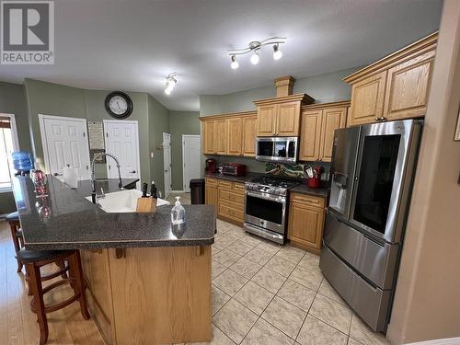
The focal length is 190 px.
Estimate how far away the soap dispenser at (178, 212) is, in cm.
130.1
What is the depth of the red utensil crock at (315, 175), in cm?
293.9
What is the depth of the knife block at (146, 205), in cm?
150.4
